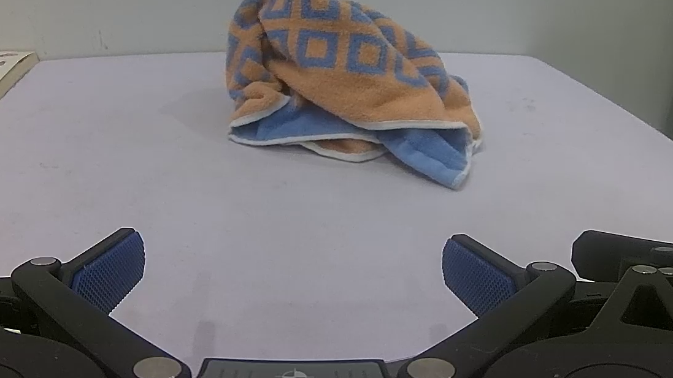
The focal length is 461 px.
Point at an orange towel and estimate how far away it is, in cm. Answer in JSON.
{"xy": [347, 72], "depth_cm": 38.1}
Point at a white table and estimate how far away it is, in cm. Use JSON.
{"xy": [126, 182], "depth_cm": 34.4}
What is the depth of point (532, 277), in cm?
9.4
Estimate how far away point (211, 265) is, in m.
0.270
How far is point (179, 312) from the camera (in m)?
0.235
